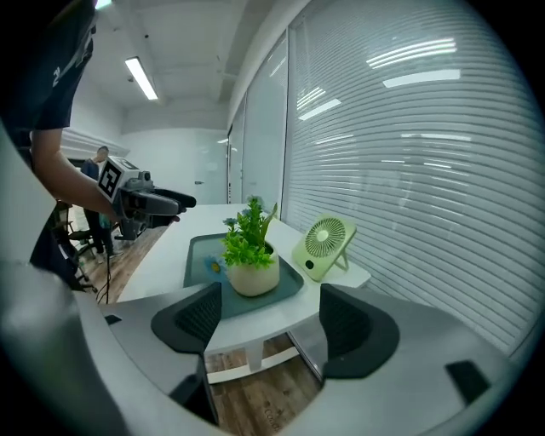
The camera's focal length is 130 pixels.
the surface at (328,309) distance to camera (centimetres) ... 7
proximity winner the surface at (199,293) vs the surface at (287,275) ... surface at (199,293)
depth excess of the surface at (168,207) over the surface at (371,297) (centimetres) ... 13
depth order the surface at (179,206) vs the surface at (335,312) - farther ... surface at (179,206)
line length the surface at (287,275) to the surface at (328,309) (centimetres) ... 26
